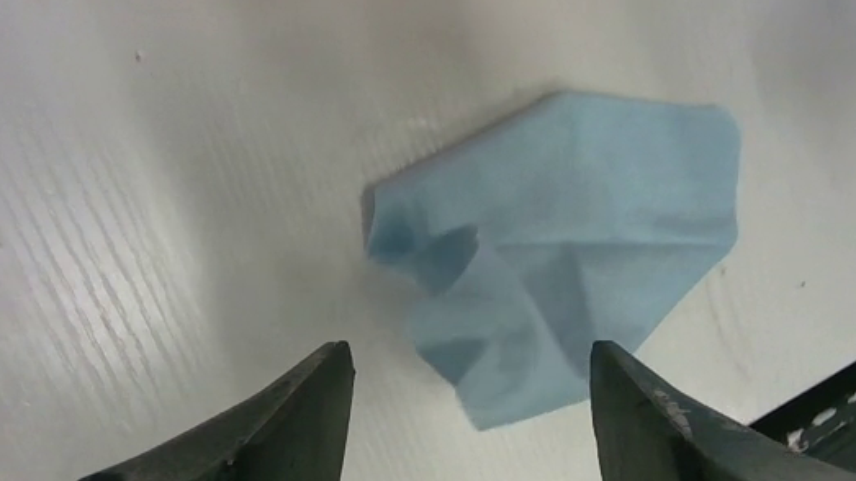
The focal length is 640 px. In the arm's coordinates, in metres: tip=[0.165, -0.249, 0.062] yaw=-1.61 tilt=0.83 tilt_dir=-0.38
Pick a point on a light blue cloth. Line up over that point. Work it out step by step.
Light blue cloth: pixel (554, 234)
Where the gripper would land: (412, 319)
Gap right in the image ≈ 0.048 m
Gap up in the image ≈ 0.025 m
Image right, in the arm's axes = (cos(yaw), sin(yaw)) = (cos(-1.61), sin(-1.61)) = (-0.039, -0.999)
Image up, in the arm's axes = (-sin(yaw), cos(yaw)) = (0.999, -0.039)
Move = gap right × image right + gap up × image up = 0.048 × (-0.039, -0.999) + 0.025 × (0.999, -0.039) = (0.023, -0.049) m
Target = tip + move = (0.165, -0.249) + (0.023, -0.049) = (0.188, -0.298) m
Length of the move = √(0.023² + (-0.049)²) = 0.054 m
Lined up before the move (within 0.02 m)? 0.054 ≥ 0.02, so no
